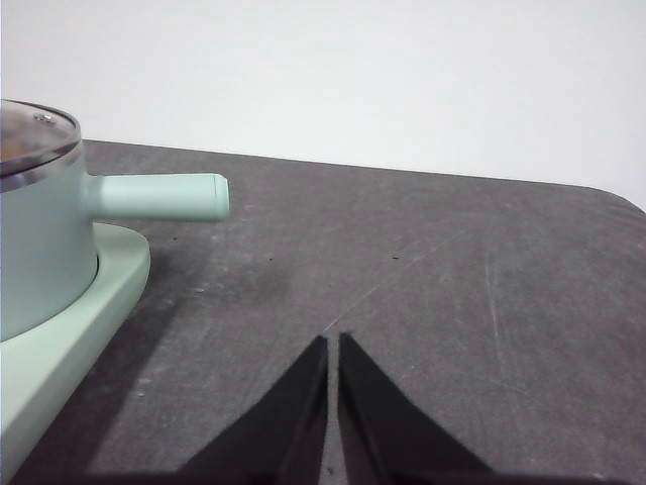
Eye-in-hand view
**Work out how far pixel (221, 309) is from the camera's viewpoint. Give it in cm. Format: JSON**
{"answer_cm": 37.0}

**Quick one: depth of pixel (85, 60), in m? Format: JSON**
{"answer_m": 0.684}

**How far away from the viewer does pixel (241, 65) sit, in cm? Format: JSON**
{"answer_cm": 67.3}

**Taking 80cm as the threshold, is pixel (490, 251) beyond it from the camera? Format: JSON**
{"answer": false}

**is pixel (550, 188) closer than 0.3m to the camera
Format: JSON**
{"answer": false}

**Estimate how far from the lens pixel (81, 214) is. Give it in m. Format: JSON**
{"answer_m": 0.269}

